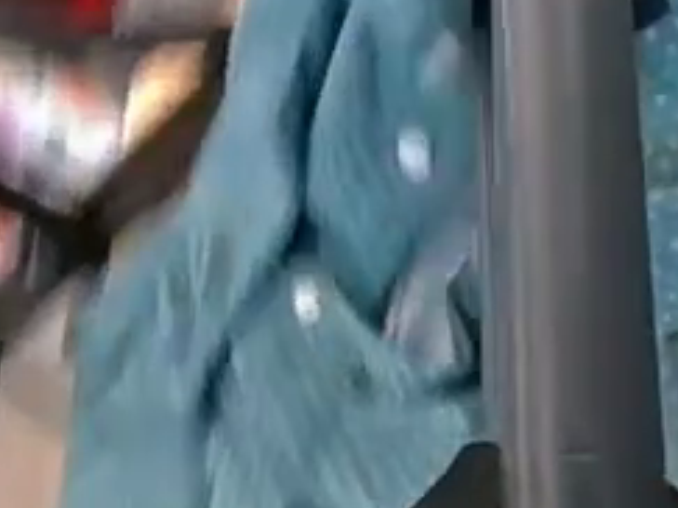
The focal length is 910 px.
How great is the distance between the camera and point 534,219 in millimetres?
72

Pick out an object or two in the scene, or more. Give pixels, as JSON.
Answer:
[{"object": "thin dark hanger", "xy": [551, 160]}]

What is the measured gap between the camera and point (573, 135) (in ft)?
0.24

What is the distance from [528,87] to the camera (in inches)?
2.97

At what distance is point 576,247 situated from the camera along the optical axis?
70 mm

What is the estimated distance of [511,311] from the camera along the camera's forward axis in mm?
72

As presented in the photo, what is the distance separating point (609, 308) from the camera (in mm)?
69
